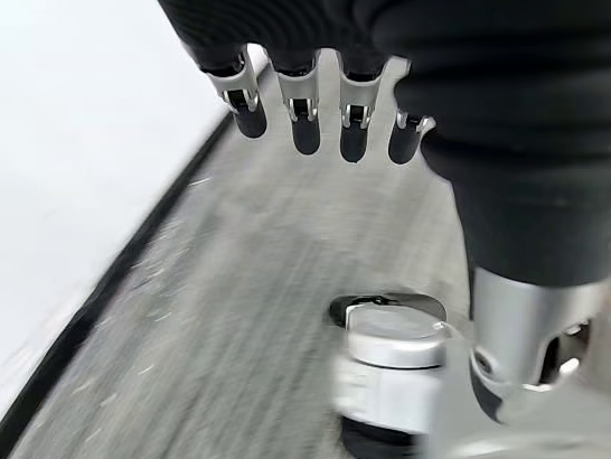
<question>how much further is pixel column 72, row 320 than pixel column 415, row 97 from the cam
Report lengths in cm.</question>
<answer>about 44.5 cm</answer>
<question>Guess how far pixel column 245, row 191 is from the lens. Report lengths in cm.</question>
<answer>about 67.2 cm</answer>
<question>In terms of depth, which comes first from the camera: pixel column 133, row 293 or pixel column 466, row 377?</question>
<answer>pixel column 466, row 377</answer>
<question>how far away is pixel column 67, row 369 from pixel column 245, row 191
Report lengths in cm.</question>
<answer>about 39.6 cm</answer>
<question>Determine whether pixel column 225, row 418 is positioned at a distance of less than 20 cm from the camera.</question>
<answer>nope</answer>
